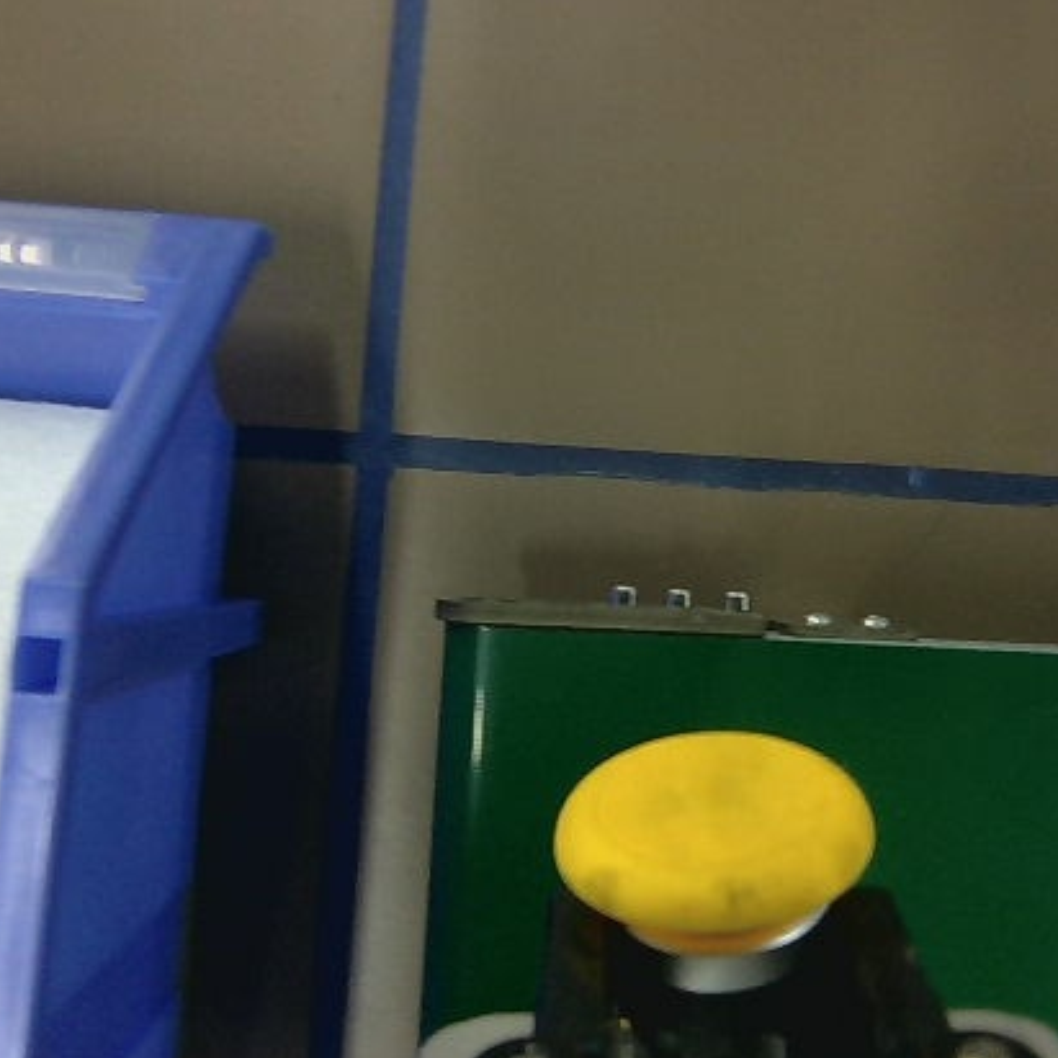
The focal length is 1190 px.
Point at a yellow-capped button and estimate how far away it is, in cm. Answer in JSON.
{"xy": [706, 840], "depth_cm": 15.2}
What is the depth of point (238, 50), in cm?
36.1
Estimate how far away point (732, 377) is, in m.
0.366
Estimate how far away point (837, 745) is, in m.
0.297
